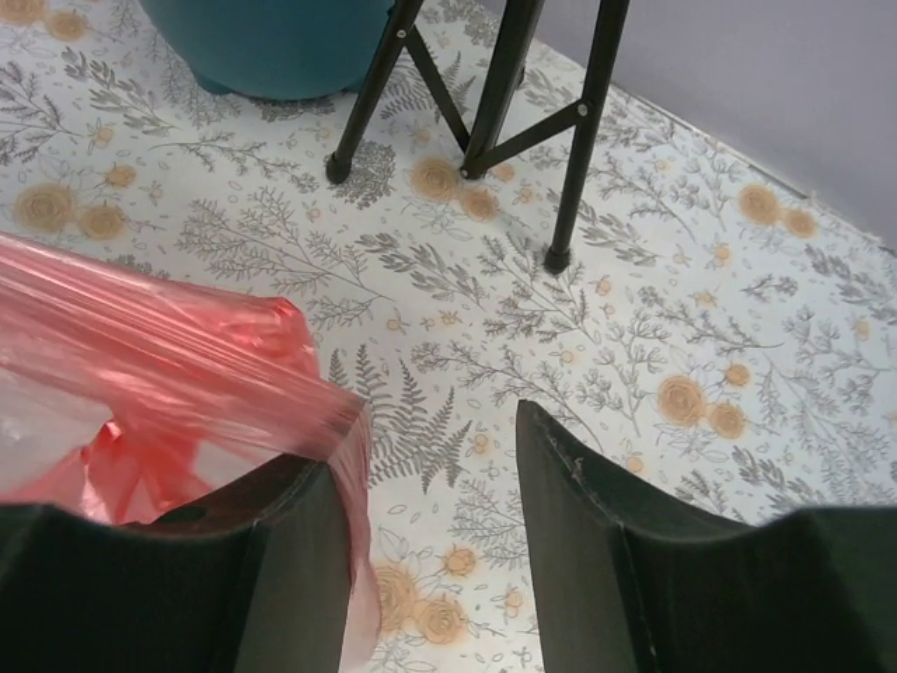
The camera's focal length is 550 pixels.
Operator: Would you say the black tripod at (506,83) is left or right of the gripper?
Robot: Right, no doubt.
Operator: Please estimate how far the black tripod at (506,83) lies ahead of the gripper tips along its pointing axis.
Robot: Roughly 10.3 in.
